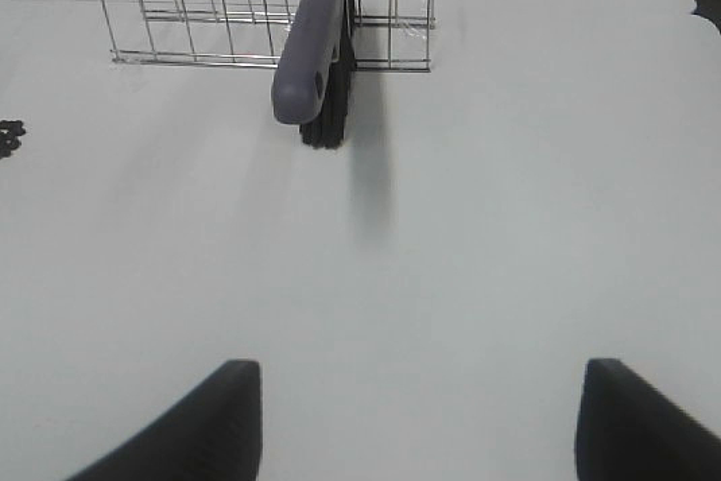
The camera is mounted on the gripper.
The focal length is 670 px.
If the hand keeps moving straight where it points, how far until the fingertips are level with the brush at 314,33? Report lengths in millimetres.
Something like 359 mm.
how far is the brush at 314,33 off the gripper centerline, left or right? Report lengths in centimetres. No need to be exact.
From here, 6 cm to the left.
